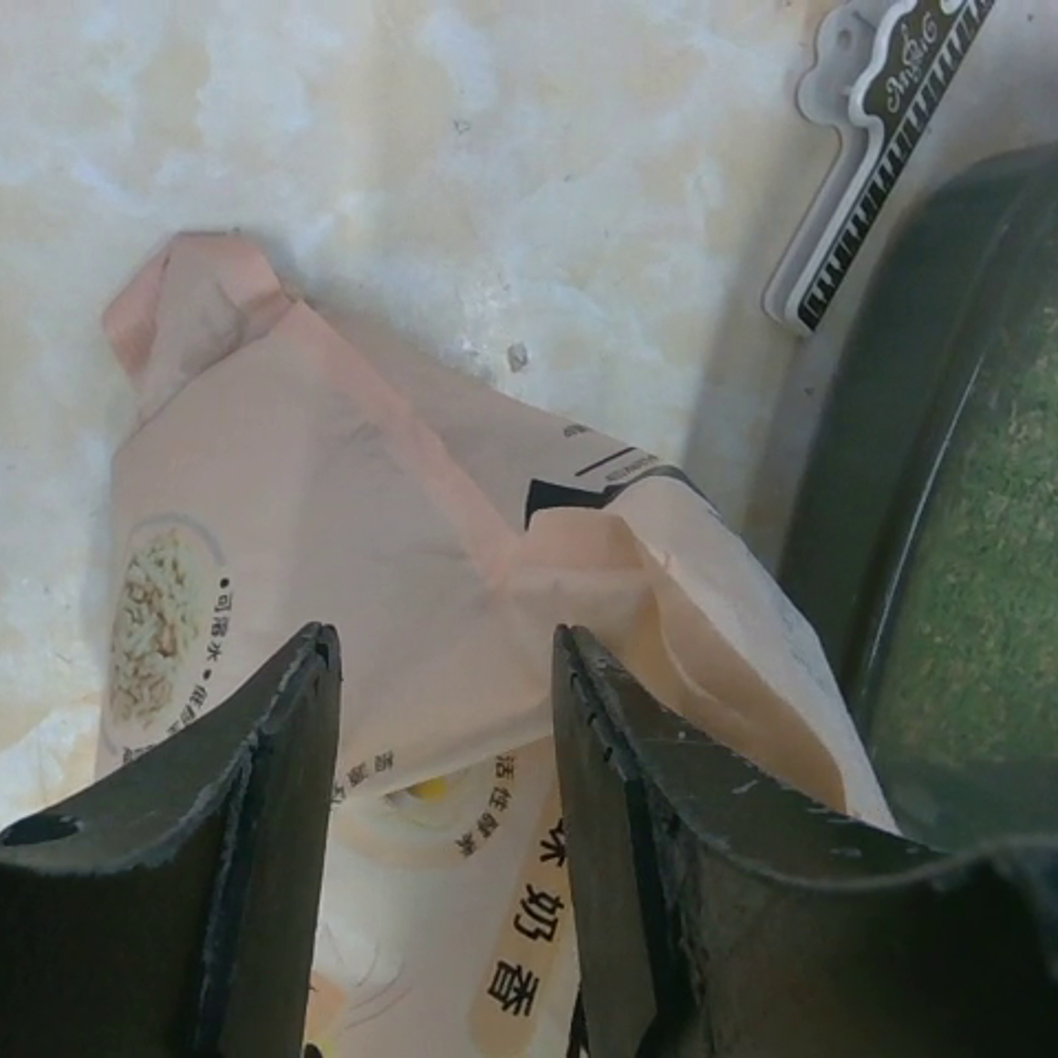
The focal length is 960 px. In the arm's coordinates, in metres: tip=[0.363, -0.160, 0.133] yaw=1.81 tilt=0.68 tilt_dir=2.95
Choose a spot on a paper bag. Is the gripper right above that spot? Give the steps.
Paper bag: at (355, 494)
Going straight down, the gripper lands at: (392, 590)
Error right in the image ≈ -0.002 m
Error up in the image ≈ 0.014 m
Image right, in the arm's axes = (cos(yaw), sin(yaw)) = (cos(1.81), sin(1.81)) = (-0.237, 0.972)
Image up, in the arm's axes = (-sin(yaw), cos(yaw)) = (-0.972, -0.237)
Move = error right × image right + error up × image up = -0.002 × (-0.237, 0.972) + 0.014 × (-0.972, -0.237) = (-0.013, -0.005) m
New position = tip + move = (0.363, -0.160) + (-0.013, -0.005) = (0.350, -0.165) m
Distance to move = √((-0.013)² + (-0.005)²) = 0.014 m
Lined up (within 0.02 m)? 0.014 < 0.02, so yes
